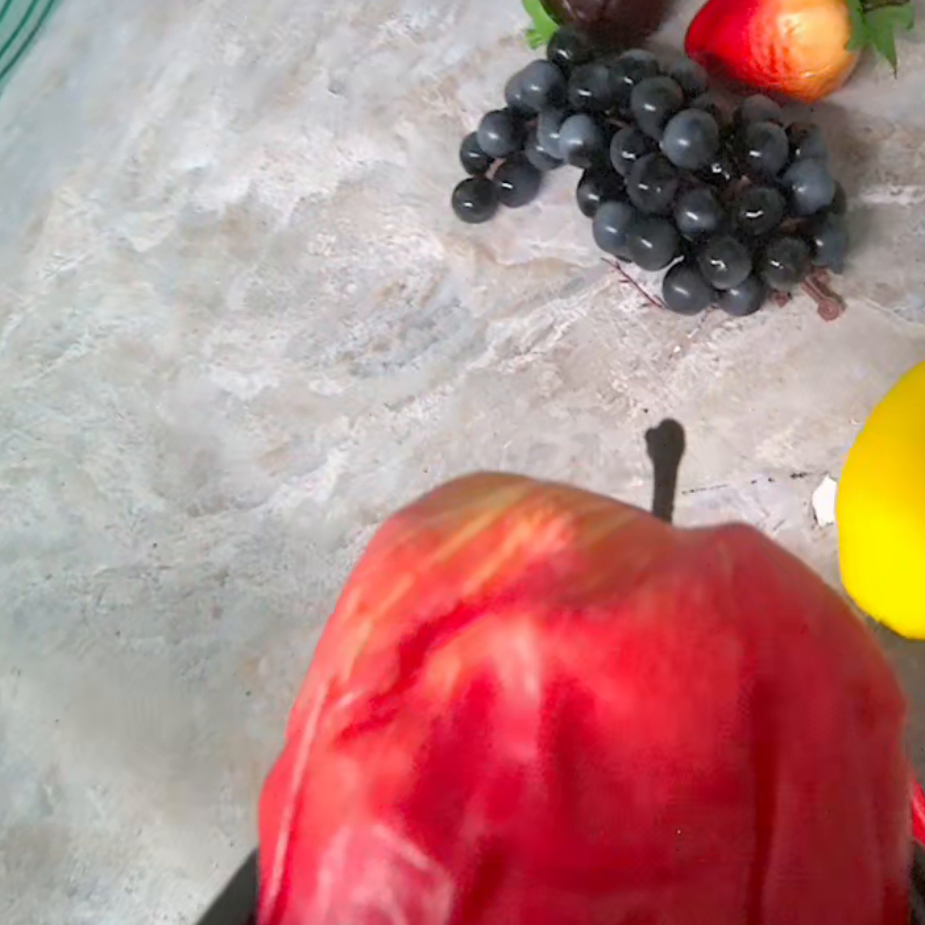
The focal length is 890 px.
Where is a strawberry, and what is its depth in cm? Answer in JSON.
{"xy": [805, 5], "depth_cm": 30.8}
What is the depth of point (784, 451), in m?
0.31
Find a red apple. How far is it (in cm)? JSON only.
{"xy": [587, 801], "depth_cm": 6.7}
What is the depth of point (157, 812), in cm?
34.7
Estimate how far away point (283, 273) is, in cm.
41.8
